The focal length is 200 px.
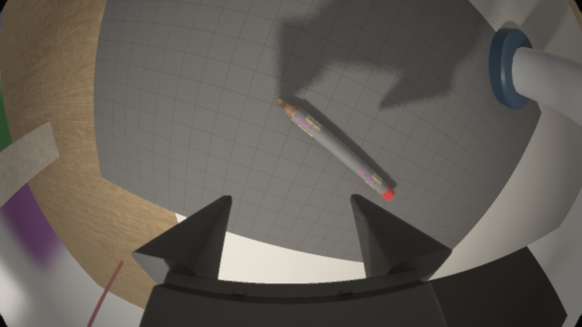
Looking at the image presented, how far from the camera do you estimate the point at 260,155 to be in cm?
16.9

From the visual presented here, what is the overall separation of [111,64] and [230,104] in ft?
0.447

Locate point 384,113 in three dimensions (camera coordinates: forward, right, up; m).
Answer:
(0.149, 0.075, 0.041)

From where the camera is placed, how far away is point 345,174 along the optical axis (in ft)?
0.582

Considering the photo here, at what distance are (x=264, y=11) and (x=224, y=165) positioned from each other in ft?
0.430

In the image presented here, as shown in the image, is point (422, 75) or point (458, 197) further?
point (458, 197)

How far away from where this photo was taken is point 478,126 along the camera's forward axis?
0.147 metres

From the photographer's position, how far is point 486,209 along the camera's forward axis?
0.676 ft

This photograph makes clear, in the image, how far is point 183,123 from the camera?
155 millimetres

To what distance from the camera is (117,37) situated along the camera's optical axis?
0.368 feet

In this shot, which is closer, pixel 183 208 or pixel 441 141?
pixel 441 141

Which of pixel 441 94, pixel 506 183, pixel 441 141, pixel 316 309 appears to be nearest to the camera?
pixel 316 309

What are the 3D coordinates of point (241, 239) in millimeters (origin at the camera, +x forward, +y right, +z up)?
(223, -58, -89)

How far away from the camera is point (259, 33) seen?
0.122m

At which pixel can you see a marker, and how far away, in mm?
[336, 148], 152 mm

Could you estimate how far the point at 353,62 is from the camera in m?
0.131

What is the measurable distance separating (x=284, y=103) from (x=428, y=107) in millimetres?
124

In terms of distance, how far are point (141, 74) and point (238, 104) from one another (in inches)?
3.83
